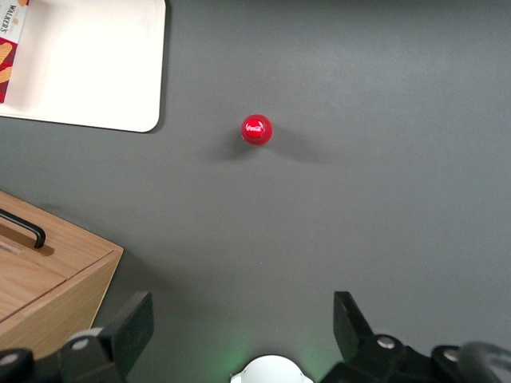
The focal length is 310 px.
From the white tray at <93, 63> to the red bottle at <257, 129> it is 14.7 in.
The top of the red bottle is 5.5 in above the table.
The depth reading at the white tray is 23.0 in.
